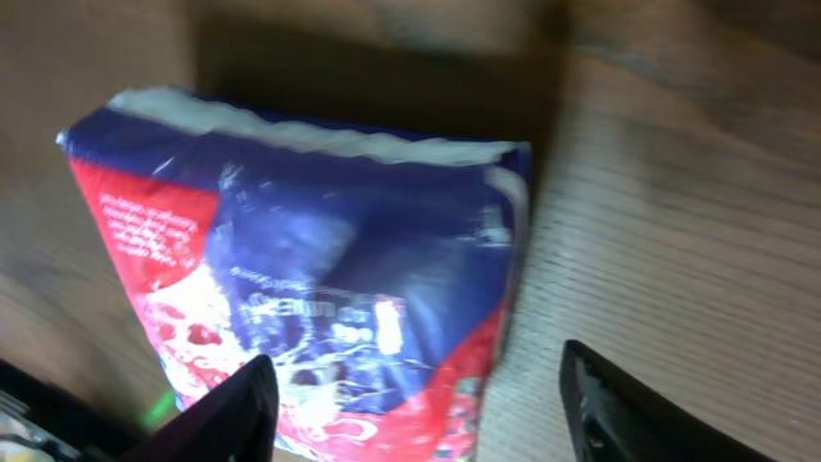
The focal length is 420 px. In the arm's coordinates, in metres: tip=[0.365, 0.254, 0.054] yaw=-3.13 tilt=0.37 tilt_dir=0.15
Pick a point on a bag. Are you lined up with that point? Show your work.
Bag: at (314, 238)
Where the gripper would land: (410, 374)
Error right in the picture: about -0.023 m
Error up in the picture: about 0.031 m
Picture right, in the arm's axes = (cos(yaw), sin(yaw)) = (cos(-3.13), sin(-3.13)) = (-1.000, -0.012)
Picture up, in the arm's axes = (-sin(yaw), cos(yaw)) = (0.012, -1.000)
Move = error right * picture right + error up * picture up = -0.023 * (-1.000, -0.012) + 0.031 * (0.012, -1.000) = (0.023, -0.031) m
Target = tip + move = (0.365, 0.254) + (0.023, -0.031) = (0.388, 0.223) m
Length of the move = sqrt(0.023^2 + (-0.031)^2) = 0.039 m
Lined up (within 0.02 m)? 0.039 >= 0.02, so no
